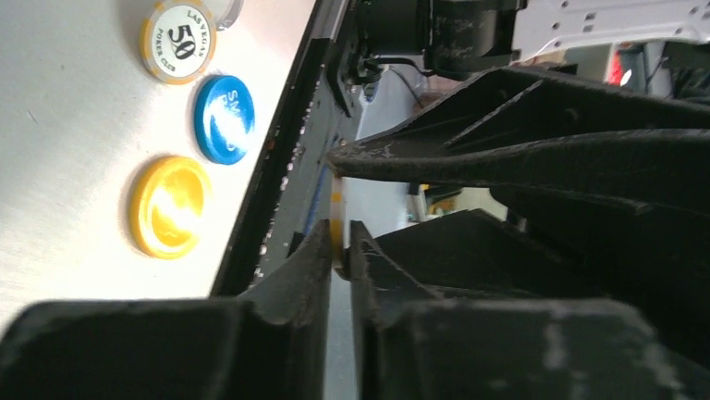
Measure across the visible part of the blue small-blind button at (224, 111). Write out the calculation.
Actual span ~ 4.8 cm
Edge pixels: (224, 75), (224, 164)
Span in the image = 164 - 75 = 89 px
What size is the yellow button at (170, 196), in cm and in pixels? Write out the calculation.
Actual span ~ 4.9 cm
Edge pixels: (154, 257), (181, 155)
Span in the image = sqrt((181 - 154)**2 + (257 - 155)**2) = 106 px
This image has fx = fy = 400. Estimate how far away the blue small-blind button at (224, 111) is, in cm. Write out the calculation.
Distance from the camera = focal length * actual span / span in the image = 400 * 4.8 / 89 = 21.6 cm
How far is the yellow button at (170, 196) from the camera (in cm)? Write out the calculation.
Distance from the camera = focal length * actual span / span in the image = 400 * 4.9 / 106 = 18.5 cm
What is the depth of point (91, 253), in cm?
15.4
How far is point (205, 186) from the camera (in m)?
0.210
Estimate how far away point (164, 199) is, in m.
0.183
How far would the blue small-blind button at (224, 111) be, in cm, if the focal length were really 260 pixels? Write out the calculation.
Distance from the camera = focal length * actual span / span in the image = 260 * 4.8 / 89 = 14.0 cm
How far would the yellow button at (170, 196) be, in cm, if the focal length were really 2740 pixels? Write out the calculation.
Distance from the camera = focal length * actual span / span in the image = 2740 * 4.9 / 106 = 126.7 cm
